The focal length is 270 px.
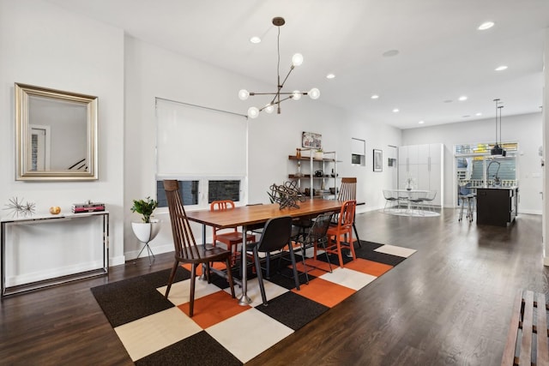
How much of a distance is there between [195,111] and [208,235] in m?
2.13

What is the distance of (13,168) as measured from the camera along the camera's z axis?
2801 millimetres

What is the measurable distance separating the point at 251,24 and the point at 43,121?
2.65m

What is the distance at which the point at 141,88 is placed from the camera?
382 cm

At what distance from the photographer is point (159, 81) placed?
398 centimetres

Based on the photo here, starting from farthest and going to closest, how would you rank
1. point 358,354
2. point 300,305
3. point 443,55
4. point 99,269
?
point 443,55, point 99,269, point 300,305, point 358,354

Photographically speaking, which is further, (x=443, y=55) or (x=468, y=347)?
(x=443, y=55)

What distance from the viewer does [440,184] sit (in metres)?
9.45

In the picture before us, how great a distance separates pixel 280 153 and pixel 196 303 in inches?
150

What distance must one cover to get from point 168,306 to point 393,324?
192 centimetres

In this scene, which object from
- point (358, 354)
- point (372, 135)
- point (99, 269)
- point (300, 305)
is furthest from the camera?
point (372, 135)

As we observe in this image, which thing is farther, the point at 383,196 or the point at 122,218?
the point at 383,196

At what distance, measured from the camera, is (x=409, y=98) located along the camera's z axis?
6.59 m

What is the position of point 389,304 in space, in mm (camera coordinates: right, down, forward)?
(1060, 1119, 2453)

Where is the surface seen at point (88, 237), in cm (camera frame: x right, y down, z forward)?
(-230, 68, 331)

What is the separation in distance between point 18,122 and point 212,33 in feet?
7.95

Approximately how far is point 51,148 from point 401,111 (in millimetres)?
8207

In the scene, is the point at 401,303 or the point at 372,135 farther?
the point at 372,135

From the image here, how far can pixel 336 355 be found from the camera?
176cm

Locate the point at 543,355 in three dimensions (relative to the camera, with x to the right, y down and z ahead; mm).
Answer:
(1246, 799, 1237)

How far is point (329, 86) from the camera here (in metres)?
5.73

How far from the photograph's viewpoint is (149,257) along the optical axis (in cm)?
383

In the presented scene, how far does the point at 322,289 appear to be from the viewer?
109 inches
